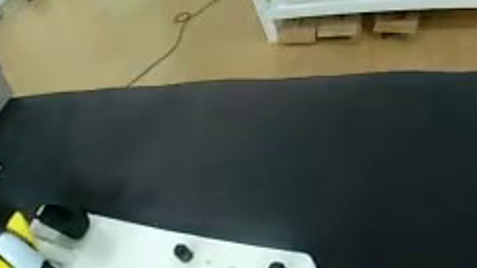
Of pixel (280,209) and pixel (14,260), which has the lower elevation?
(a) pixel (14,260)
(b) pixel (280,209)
(b) pixel (280,209)
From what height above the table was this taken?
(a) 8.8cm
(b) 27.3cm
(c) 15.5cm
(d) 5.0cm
(b) 27.3cm
